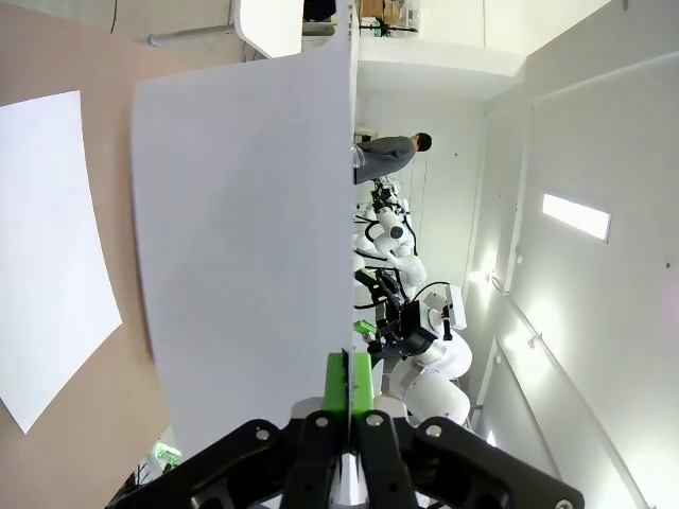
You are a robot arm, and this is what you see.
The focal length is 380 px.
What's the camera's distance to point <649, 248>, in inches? 64.6 inches
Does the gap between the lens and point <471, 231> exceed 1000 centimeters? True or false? false
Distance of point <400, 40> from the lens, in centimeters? 417.1 centimeters
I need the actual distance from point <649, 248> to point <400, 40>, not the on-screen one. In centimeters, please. 386.8 centimeters
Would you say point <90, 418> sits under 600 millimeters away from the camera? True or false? true
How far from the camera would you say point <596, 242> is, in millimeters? 2211 millimeters
